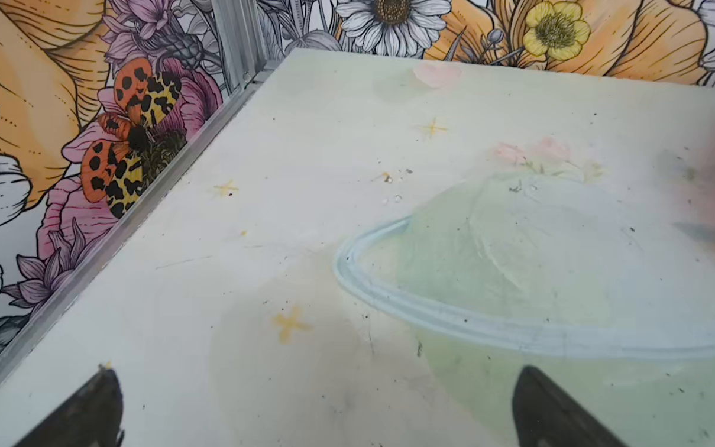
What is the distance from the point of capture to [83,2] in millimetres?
264

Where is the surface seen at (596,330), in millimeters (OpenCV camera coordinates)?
(132, 53, 246)

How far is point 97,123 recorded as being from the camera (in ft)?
0.991

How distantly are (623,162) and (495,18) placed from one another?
0.601ft

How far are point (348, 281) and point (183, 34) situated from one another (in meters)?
0.286

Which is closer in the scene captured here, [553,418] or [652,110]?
[553,418]

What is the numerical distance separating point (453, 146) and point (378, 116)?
0.080m

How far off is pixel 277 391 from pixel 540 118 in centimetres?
30.8

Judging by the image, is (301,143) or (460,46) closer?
(301,143)

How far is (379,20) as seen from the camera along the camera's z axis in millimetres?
433

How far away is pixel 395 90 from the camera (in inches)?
16.21

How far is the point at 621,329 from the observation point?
246 millimetres

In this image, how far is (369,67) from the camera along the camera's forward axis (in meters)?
0.444

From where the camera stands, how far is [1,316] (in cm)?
26.8

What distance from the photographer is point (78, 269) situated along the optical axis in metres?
0.315

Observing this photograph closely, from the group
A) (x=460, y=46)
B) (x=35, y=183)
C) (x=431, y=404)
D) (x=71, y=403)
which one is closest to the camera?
(x=71, y=403)

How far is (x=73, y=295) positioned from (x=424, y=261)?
0.831 feet

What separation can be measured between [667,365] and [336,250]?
19.0 cm

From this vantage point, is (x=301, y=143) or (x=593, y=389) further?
(x=301, y=143)

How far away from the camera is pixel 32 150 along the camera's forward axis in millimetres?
258

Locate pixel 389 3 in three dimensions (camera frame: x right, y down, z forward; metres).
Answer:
(0.034, -0.227, 0.418)

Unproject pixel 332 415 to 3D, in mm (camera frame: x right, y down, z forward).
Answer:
(-15, 92, 222)

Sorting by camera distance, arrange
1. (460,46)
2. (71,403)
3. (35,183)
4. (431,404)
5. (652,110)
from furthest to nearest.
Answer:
1. (460,46)
2. (652,110)
3. (35,183)
4. (431,404)
5. (71,403)
